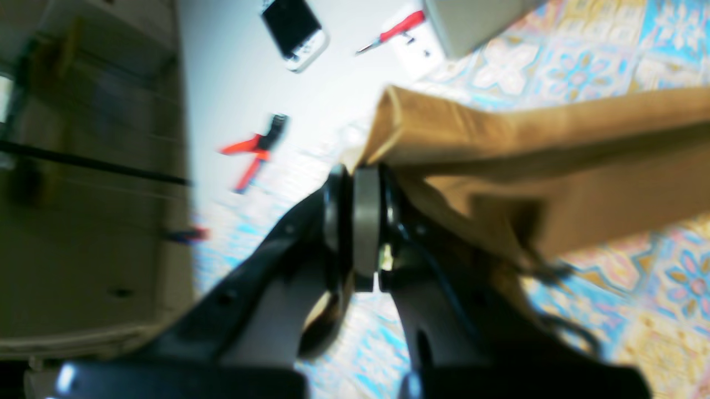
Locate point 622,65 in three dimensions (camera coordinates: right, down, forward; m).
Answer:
(0.284, -0.150, 0.323)

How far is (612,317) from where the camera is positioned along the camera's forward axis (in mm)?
297

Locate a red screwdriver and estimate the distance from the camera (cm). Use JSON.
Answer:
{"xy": [394, 30], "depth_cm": 47.6}

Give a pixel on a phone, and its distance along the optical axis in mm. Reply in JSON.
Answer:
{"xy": [294, 34], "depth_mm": 597}

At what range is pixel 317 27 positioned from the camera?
1.865 feet

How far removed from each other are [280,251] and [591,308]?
358 mm

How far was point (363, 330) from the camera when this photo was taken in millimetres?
438

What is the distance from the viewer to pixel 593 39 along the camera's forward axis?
341mm

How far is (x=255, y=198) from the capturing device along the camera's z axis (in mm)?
600

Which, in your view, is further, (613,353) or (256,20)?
(256,20)

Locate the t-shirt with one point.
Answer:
(555,160)

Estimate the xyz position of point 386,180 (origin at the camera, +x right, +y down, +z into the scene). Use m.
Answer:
(0.009, -0.007, 0.100)

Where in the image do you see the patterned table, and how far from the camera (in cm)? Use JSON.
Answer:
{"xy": [666, 278], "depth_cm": 27.8}

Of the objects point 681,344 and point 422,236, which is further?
point 681,344

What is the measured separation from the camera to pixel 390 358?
1.349 ft

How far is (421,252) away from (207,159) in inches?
29.26

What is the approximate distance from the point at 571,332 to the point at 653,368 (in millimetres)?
70

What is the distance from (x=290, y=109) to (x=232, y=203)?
0.761 feet

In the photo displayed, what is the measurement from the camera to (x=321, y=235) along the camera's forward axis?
0.088m

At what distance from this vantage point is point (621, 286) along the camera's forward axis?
0.295m

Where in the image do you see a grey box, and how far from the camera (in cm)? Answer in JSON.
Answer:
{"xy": [471, 23], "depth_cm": 39.2}

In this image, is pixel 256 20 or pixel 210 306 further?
pixel 256 20
